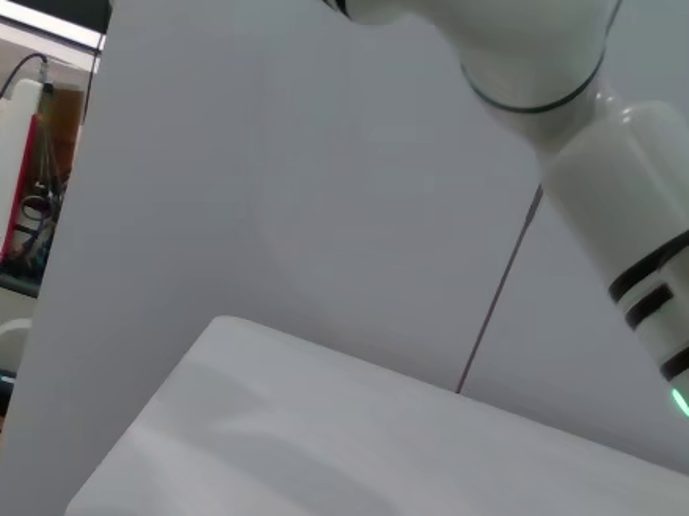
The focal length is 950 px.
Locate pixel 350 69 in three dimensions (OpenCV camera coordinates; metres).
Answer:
(0.005, -0.151, 0.771)

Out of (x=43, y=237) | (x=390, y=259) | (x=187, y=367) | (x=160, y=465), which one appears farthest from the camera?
(x=43, y=237)

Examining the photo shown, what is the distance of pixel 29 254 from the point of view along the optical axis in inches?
86.33

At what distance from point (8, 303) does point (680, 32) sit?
5.762 feet

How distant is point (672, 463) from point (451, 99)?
0.371m

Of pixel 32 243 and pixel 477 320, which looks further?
pixel 32 243

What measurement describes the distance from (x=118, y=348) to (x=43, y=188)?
1.404 metres

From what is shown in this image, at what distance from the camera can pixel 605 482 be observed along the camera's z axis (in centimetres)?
72.1

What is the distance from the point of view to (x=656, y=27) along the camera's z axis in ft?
2.444

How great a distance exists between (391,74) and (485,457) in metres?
0.310

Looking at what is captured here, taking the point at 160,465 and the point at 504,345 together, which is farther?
the point at 504,345

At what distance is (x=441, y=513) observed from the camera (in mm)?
572

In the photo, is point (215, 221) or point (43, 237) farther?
point (43, 237)

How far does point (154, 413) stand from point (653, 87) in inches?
18.25

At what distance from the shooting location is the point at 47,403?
87.9 cm

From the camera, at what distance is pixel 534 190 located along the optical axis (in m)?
0.783

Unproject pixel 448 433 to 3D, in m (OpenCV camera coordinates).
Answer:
(0.078, 0.132, 0.708)

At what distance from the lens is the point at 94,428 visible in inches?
34.64

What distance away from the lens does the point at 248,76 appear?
779 mm

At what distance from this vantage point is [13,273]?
2169mm

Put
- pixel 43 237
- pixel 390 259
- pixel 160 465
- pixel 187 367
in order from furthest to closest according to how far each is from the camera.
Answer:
pixel 43 237 > pixel 390 259 > pixel 187 367 > pixel 160 465

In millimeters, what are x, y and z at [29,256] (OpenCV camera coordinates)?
(-723, -3, 2193)
